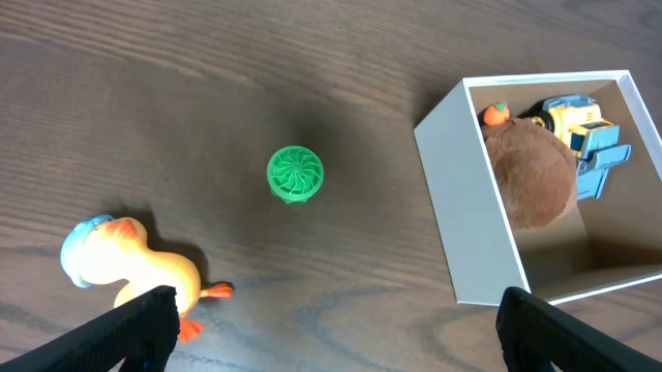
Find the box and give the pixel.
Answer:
[472,196]

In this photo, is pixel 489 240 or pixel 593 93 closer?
pixel 489 240

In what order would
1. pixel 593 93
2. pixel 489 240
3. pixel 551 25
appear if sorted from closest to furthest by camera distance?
1. pixel 489 240
2. pixel 593 93
3. pixel 551 25

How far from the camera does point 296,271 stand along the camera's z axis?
0.31m

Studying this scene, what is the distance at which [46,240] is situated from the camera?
0.27 meters

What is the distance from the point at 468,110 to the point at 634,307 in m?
0.31

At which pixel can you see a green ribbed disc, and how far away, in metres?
(295, 174), 0.300 metres

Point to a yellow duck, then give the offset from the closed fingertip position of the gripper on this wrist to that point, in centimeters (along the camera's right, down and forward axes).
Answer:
[129,266], offset (-15.0, 2.6, 15.2)

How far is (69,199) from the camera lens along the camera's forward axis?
286mm

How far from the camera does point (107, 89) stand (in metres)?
0.32

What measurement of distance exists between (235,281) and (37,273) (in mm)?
154

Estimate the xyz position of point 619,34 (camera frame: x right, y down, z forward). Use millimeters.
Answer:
(419, -223, 489)

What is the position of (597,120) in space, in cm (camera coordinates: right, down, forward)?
(26.0, -6.5, 32.9)

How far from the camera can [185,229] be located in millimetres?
298

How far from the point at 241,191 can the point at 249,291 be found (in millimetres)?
92

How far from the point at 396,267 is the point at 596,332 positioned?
263 millimetres

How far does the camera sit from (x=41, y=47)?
0.32 m

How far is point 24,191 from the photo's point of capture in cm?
28.1

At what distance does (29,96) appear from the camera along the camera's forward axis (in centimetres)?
30.3

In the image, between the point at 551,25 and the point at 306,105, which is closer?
the point at 306,105
